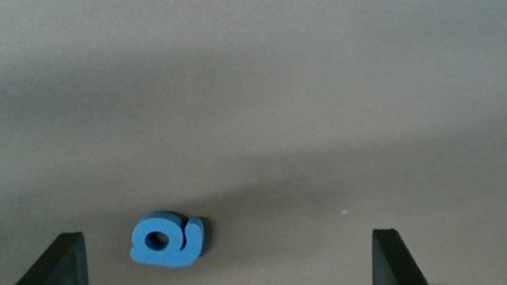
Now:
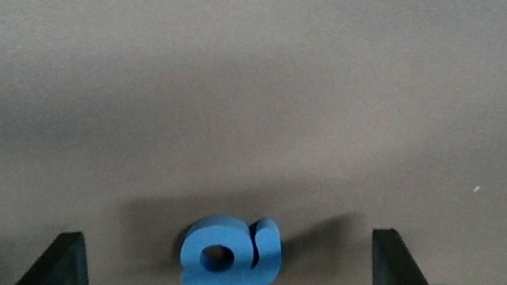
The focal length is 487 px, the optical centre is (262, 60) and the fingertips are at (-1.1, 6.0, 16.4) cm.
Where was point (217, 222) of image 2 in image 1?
[159, 216]
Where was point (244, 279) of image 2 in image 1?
[175, 256]
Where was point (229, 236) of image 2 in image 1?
[166, 226]
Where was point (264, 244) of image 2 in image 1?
[190, 234]
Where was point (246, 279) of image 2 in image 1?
[176, 257]
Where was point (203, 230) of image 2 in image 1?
[150, 220]
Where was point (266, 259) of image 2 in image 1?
[191, 245]
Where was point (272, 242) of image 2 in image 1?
[197, 234]
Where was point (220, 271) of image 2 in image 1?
[158, 250]
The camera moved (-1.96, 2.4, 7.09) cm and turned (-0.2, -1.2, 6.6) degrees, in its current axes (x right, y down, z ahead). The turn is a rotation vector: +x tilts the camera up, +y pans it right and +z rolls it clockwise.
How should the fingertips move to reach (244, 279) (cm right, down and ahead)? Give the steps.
Match in image 1: (175, 256)
Lens distortion: small
Corrected for the turn = (175, 256) rotated by (0.2, 1.2, -6.6) degrees = (208, 262)
Disparity in x = 208 − 244 = -36 px
Pixels from centre = 208 − 262 = -54 px
Depth = (focal length × move right − pixels from centre × move ahead) / disparity = (487 × (-1.96) − (-54) × 7.09) / (-36) = (-954.52 − (-382.86)) / (-36) = -571.66 / (-36) = 15.9 cm
Right of the camera = (x − centre x) × depth / focal length = (244 − 262) × 15.9 / 487 = -0.6 cm
Down from the camera = (y − centre y) × depth / focal length = (279 − 60) × 15.9 / 487 = 7.2 cm
From the fingertips = (right, down, depth) − fingertips = (-0.6, 7.2, 15.9) − (-1.1, 6.0, 16.4) = (0.5, 1.2, -0.5) cm
Would the fingertips close on that exact spot? maybe
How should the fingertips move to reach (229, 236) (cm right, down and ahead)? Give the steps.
Match in image 1: (166, 226)
Lens distortion: small
Corrected for the turn = (166, 226) rotated by (0.2, 1.2, -6.6) degrees = (196, 233)
Disparity in x = 196 − 229 = -33 px
Pixels from centre = 196 − 262 = -66 px
Depth = (focal length × move right − pixels from centre × move ahead) / disparity = (487 × (-1.96) − (-66) × 7.09) / (-33) = (-954.52 − (-467.94)) / (-33) = -486.58 / (-33) = 14.7 cm
Right of the camera = (x − centre x) × depth / focal length = (229 − 262) × 14.7 / 487 = -1.0 cm
Down from the camera = (y − centre y) × depth / focal length = (236 − 60) × 14.7 / 487 = 5.3 cm
From the fingertips = (right, down, depth) − fingertips = (-1.0, 5.3, 14.7) − (-1.1, 6.0, 16.4) = (0.1, -0.7, -1.7) cm
Would the fingertips close on that exact spot? yes
